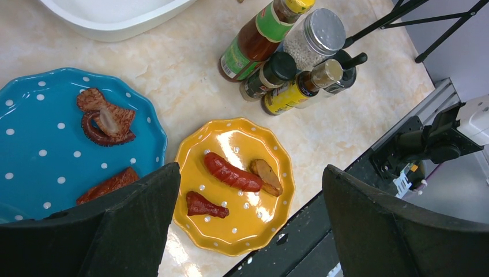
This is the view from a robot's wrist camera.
To get the yellow dotted plate at (x=243, y=142) over to the blue plate at (x=55, y=164), would it have to go right or left in the image?
=> left
The blue plate at (x=55, y=164): which way does the sausage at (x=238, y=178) have to move to get there, right or left?
=> left
Is the sausage too wide to fit in the gripper, which opens to 5.4 cm? Reply YES or NO.
=> NO
